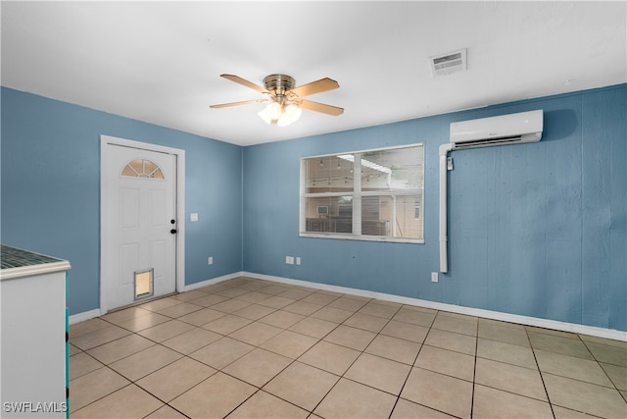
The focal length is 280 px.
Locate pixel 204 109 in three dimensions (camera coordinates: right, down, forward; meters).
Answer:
(-1.29, -1.18, 3.37)

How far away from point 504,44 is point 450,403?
2.53 meters

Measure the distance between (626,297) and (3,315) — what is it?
4.45 meters

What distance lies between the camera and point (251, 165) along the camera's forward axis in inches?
206

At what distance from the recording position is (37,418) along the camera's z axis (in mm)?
1081

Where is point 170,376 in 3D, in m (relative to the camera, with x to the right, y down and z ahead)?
(-1.08, 1.26, 2.16)

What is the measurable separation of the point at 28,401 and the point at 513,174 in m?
4.06

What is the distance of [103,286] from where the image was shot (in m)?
3.39

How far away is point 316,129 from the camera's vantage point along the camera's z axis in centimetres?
424

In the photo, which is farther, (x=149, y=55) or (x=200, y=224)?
(x=200, y=224)

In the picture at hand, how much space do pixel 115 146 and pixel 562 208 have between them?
515 cm

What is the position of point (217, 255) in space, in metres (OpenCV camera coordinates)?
(-1.65, 0.79, 4.86)

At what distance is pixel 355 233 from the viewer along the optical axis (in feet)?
14.0

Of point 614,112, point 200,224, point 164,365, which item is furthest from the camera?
point 200,224

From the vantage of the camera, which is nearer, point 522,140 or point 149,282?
point 522,140

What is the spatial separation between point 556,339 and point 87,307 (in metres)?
4.99

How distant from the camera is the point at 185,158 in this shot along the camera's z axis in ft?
14.3

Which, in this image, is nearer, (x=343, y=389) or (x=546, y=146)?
(x=343, y=389)

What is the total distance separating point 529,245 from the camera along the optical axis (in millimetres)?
3094

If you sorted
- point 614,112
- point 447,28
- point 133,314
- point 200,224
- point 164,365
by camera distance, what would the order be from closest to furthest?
point 447,28 < point 164,365 < point 614,112 < point 133,314 < point 200,224

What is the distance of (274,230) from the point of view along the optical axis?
4957 mm

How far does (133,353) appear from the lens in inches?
98.0

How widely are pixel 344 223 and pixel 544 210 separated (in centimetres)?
240
